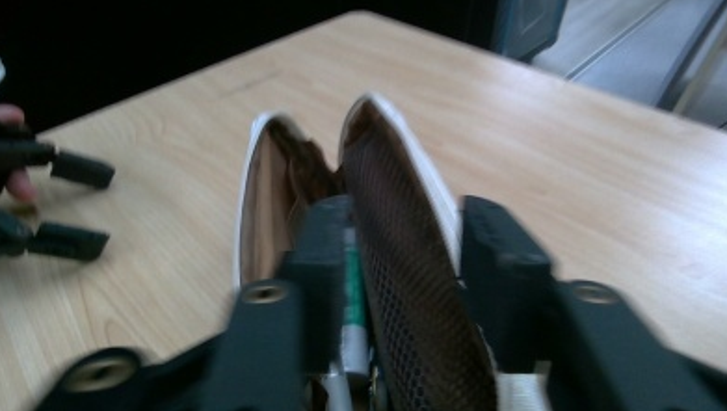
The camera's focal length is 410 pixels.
Give the depth of the surface at (666, 170) relative to the camera.
(1) 0.327 m
(2) 1.562 m
(3) 0.927 m
(4) 0.550 m
(1) 0.327 m
which of the surface at (39, 246) and the surface at (272, 209) does the camera see from farther away
(1) the surface at (272, 209)
(2) the surface at (39, 246)
(2) the surface at (39, 246)
What's the distance from my viewpoint to the surface at (52, 160)?
(1) 0.163 m
(2) 0.086 m
(3) 0.310 m
(4) 0.046 m
(3) 0.310 m
Which lies at a shorter distance from the camera: the surface at (510, 285) or the surface at (238, 142)?
(1) the surface at (238, 142)
(2) the surface at (510, 285)
(2) the surface at (510, 285)
Work out how far the surface at (660, 265) is from the surface at (510, 285).
(1) 0.460 m
(2) 0.827 m
(3) 0.255 m
(3) 0.255 m
